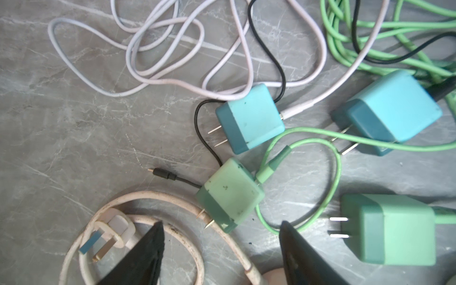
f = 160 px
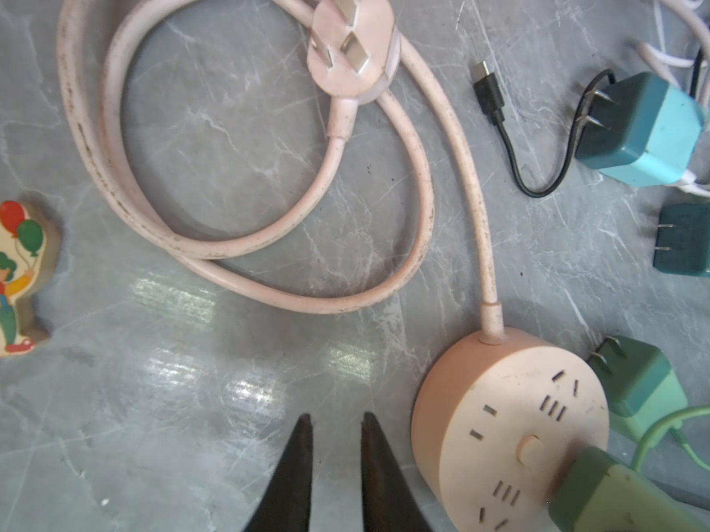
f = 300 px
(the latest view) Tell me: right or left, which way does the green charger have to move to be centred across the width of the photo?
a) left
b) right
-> a)
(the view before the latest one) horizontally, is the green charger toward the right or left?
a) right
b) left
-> a)
